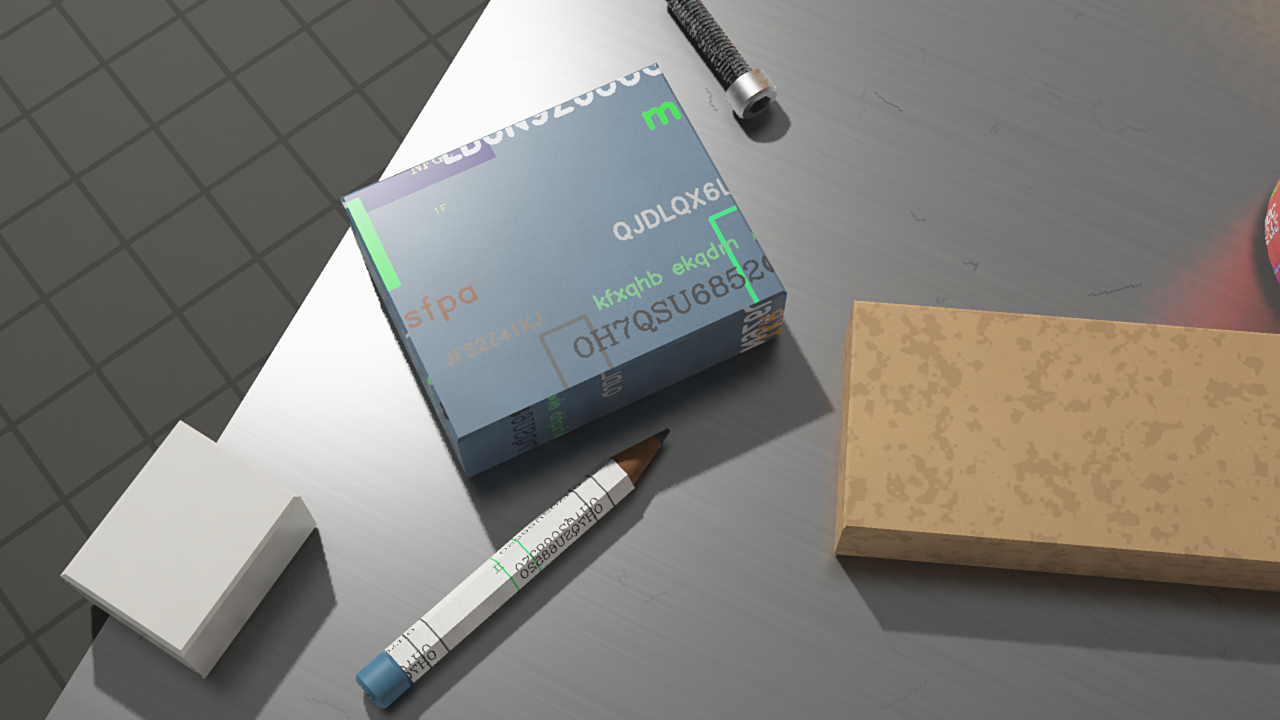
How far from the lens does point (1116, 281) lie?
468mm

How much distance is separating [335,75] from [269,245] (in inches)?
2.07

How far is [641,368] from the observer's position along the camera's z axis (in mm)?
436

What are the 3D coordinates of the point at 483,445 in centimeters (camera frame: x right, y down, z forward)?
(-3.7, 2.0, 43.3)

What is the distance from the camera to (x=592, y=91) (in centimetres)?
45.7

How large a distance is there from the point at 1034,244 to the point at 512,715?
180 millimetres

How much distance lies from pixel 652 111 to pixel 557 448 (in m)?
0.087

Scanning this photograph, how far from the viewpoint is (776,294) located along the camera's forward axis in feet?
1.432

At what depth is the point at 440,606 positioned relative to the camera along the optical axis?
42.9 centimetres

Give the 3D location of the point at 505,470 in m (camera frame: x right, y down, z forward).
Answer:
(-0.033, 0.027, 0.450)

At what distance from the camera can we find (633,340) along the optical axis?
1.418ft

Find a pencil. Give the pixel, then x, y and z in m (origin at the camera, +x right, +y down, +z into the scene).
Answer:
(505, 573), at (-0.032, 0.050, 0.430)

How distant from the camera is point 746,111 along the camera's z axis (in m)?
0.479

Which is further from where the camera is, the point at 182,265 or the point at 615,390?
the point at 182,265

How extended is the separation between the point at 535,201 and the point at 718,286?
50 mm

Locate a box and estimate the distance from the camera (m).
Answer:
[565,267], 0.439 m

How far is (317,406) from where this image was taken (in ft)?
1.497

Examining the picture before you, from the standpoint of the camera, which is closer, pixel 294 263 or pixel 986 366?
pixel 986 366
